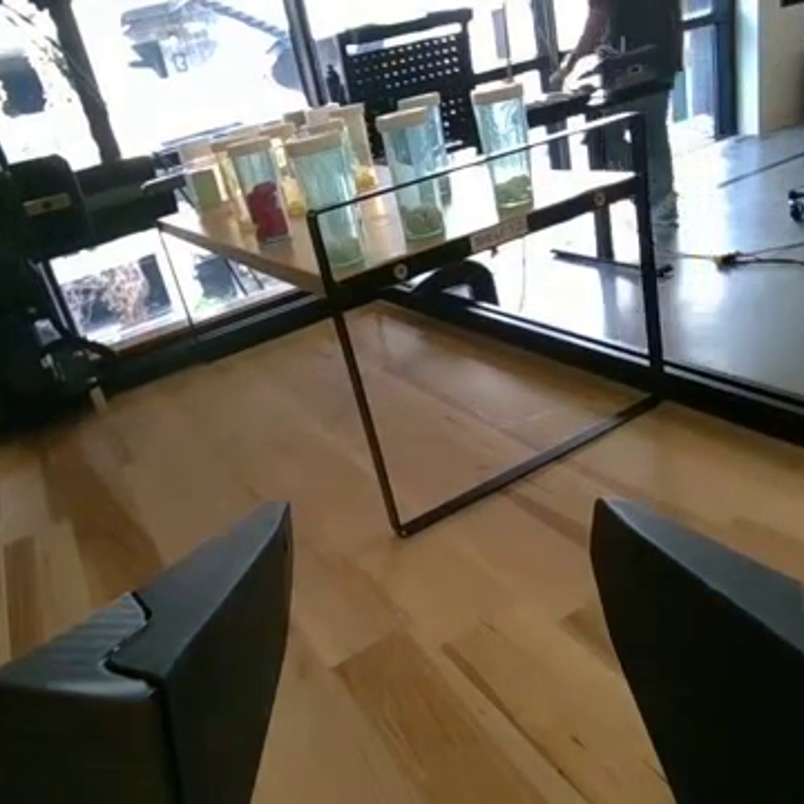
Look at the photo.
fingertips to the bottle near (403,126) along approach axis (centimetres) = 30.3
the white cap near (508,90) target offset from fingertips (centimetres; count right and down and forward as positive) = [5.2, -7.5, 30.8]
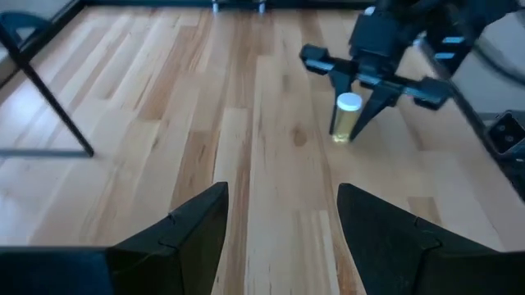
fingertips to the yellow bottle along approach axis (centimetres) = 22.4
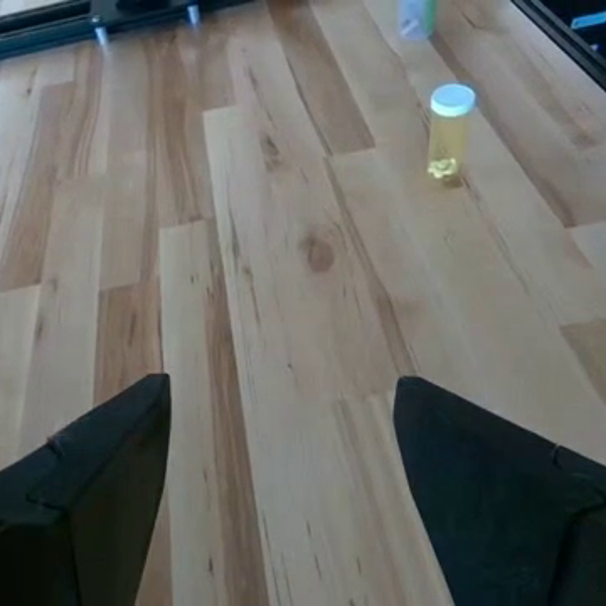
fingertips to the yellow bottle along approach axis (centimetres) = 27.8
